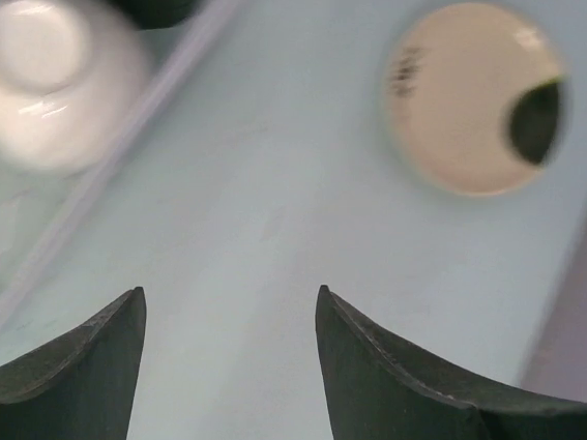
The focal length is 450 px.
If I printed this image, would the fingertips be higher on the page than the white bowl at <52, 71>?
no
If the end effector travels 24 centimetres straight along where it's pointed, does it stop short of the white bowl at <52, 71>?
no
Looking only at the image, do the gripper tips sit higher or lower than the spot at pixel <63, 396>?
higher
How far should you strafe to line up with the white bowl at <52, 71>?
left by 9.6 centimetres
